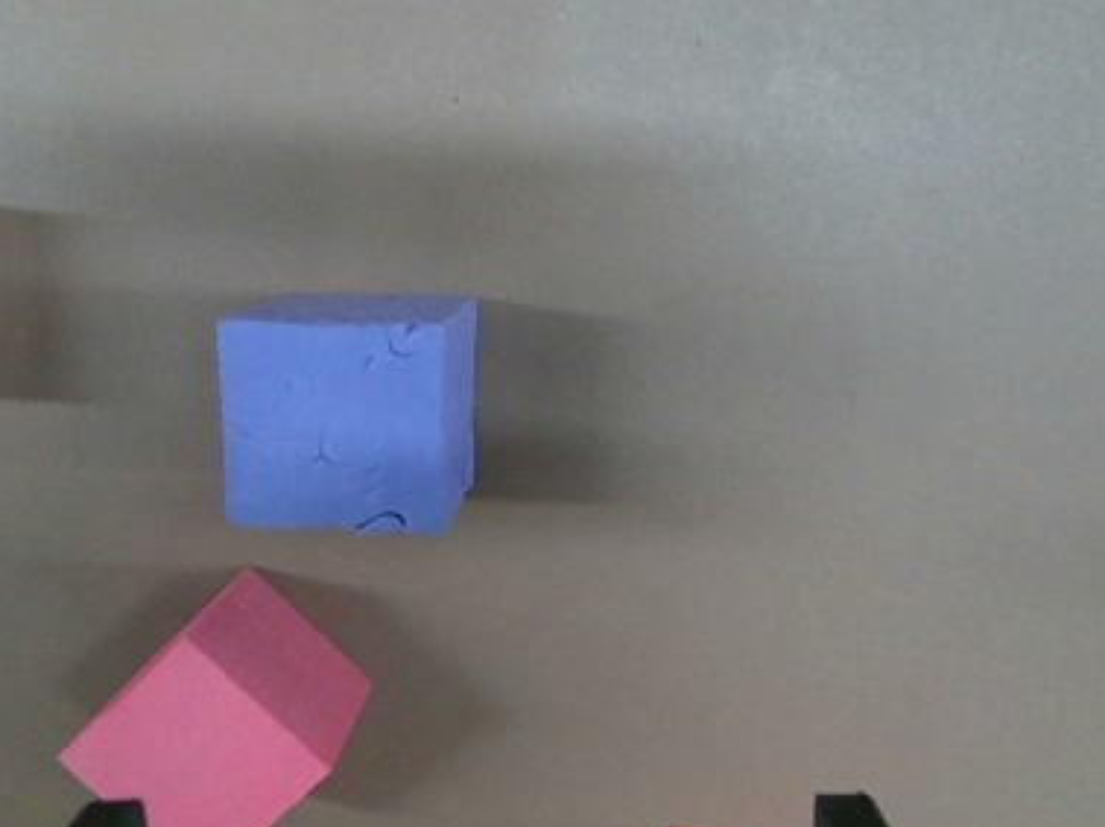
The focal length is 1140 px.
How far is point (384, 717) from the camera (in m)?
0.391
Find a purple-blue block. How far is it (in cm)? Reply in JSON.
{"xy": [349, 390], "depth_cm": 30.6}
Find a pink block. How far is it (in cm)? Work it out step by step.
Position in the image: (232, 726)
Opposite edges: (153, 658), (298, 803)
Apparent span = √((298 - 153)² + (803 - 658)²) = 205 px
Physical span ≈ 6.0 cm
Distance from the camera = focal length · physical span / apparent span = 1140 · 6.0 / 205 = 33.4 cm
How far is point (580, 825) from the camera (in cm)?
39.7
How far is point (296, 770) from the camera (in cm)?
33.1
